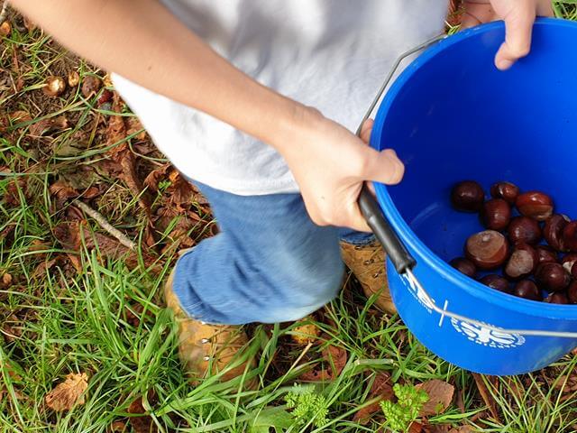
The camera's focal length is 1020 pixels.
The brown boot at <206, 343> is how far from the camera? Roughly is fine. about 120 cm
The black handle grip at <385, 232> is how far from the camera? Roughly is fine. about 82 cm
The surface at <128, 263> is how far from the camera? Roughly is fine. about 130 cm
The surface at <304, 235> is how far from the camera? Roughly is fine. about 100 cm
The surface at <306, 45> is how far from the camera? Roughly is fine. about 89 cm
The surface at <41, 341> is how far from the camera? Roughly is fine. about 123 cm
